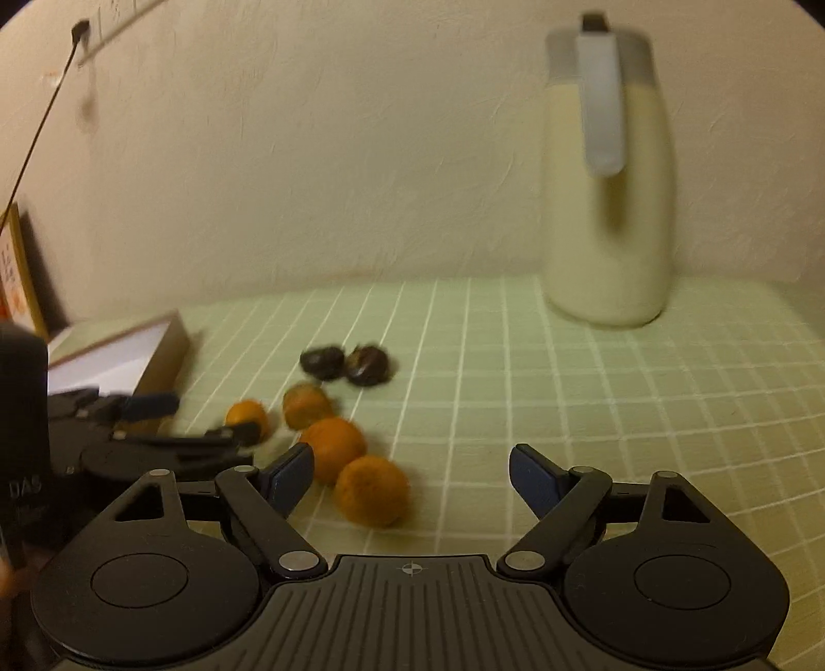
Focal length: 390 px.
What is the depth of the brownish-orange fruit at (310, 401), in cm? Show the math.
Physical size ≈ 3.6 cm
Endpoints: (282, 414), (327, 394)
Size in the image = √((327 - 282)² + (414 - 394)²) = 49 px
Depth = focal length × physical size / size in the image = 390 × 3.6 / 49 = 28.7 cm
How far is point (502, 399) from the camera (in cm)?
27.3
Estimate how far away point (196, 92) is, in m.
0.359
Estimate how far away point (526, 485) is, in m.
0.117
